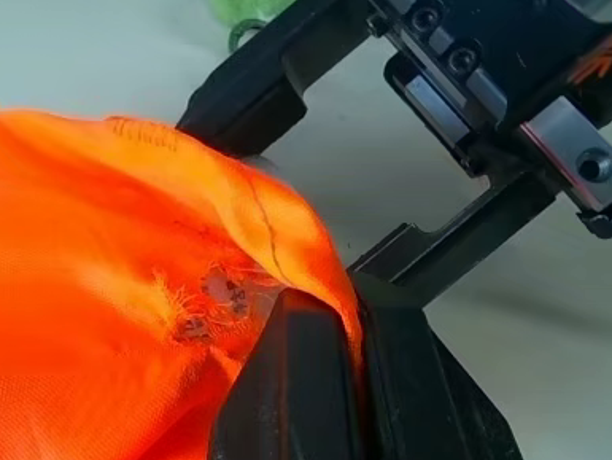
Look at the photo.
<question>camera to the spot at (420, 296) distance pls
Round it.</question>
<answer>Around 0.13 m.</answer>
<question>Could you tell me how far apart the spot at (560, 88) and the spot at (409, 42) really are? Round it.</question>
<answer>It comes to 0.03 m.</answer>
<question>Camera distance of the spot at (409, 42)? Round it.</question>
<answer>0.13 m or so.</answer>
